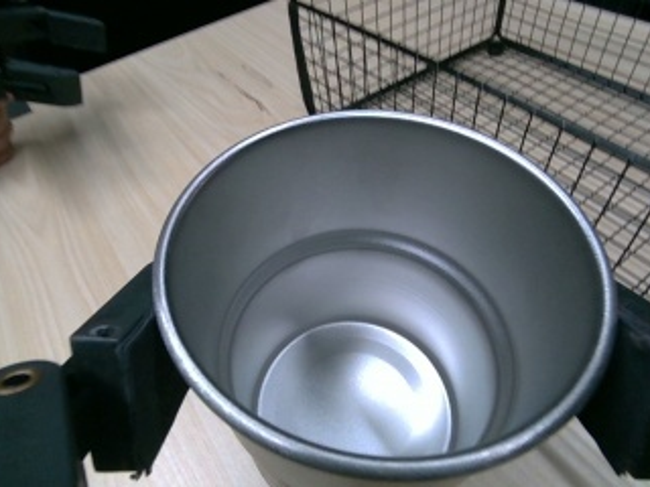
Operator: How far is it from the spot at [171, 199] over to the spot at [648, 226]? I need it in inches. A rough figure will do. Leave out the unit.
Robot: 12
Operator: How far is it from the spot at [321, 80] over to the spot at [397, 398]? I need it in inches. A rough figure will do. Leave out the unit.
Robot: 13
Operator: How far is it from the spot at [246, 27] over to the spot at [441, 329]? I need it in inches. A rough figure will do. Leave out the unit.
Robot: 19
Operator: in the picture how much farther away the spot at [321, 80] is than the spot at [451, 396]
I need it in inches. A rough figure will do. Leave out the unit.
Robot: 11
